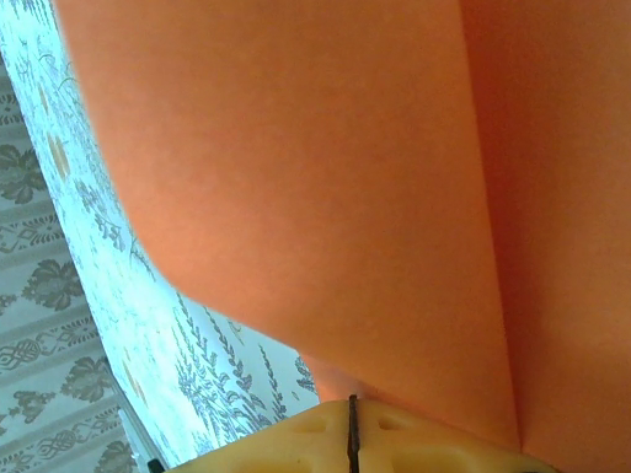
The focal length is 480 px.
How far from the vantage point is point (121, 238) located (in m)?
0.26

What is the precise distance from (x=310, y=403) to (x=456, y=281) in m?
0.07

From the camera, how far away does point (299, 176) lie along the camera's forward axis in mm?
69

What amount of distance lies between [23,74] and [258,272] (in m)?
0.39

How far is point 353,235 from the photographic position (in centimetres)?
6.9

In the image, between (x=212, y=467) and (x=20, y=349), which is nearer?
(x=212, y=467)

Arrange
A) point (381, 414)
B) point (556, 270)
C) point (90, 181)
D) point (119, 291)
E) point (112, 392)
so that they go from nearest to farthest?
point (556, 270) → point (381, 414) → point (90, 181) → point (119, 291) → point (112, 392)

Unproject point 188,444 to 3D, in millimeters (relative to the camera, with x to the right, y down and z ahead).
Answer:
(-77, 127, 298)

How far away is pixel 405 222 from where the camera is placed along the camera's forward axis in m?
0.07

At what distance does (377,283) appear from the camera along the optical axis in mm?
70

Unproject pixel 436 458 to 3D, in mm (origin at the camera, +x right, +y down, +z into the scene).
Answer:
(18, 33, 69)

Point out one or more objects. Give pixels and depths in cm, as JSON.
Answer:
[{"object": "paper", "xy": [383, 165], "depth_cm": 6.3}]

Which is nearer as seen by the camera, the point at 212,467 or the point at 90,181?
the point at 212,467

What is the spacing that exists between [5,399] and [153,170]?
672mm

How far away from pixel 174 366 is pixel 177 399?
0.119 feet

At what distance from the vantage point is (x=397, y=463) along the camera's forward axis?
0.223 feet

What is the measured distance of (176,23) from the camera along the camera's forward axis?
69mm

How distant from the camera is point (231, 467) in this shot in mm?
66
